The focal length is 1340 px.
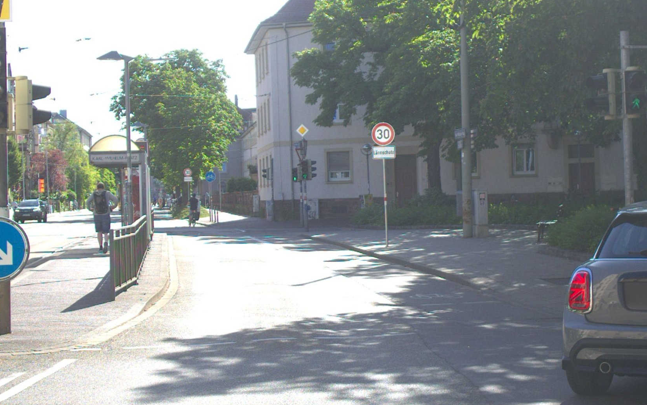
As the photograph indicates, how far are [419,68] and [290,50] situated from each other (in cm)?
2167

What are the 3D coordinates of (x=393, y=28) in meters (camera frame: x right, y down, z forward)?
(3.16, -7.83, 60.78)

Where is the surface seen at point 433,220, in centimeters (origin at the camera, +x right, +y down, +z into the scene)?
(374, 62, 4569)

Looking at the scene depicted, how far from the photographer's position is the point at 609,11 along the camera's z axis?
73.0 ft

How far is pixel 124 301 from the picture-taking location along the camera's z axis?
18.0 meters

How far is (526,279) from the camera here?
22276mm

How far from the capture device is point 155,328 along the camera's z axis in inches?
601

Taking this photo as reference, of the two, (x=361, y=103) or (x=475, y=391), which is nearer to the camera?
(x=475, y=391)

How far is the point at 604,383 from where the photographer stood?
31.3 ft

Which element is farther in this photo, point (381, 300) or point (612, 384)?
point (381, 300)

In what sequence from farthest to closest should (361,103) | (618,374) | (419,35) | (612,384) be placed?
1. (361,103)
2. (419,35)
3. (612,384)
4. (618,374)

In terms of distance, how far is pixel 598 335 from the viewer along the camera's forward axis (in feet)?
29.4

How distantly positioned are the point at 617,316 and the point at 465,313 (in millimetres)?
8417

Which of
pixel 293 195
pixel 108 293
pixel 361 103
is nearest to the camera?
pixel 108 293

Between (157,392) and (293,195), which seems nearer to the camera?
(157,392)

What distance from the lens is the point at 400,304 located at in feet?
61.3

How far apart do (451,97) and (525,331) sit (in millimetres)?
35099

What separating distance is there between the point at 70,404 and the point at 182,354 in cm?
306

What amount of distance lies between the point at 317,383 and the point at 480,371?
57.8 inches

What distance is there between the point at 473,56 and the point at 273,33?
1503 inches

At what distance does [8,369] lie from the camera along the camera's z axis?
11736 millimetres

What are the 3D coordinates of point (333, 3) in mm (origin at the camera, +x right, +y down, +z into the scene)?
(442, -9015, 61073)

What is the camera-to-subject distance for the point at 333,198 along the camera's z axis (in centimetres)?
6955
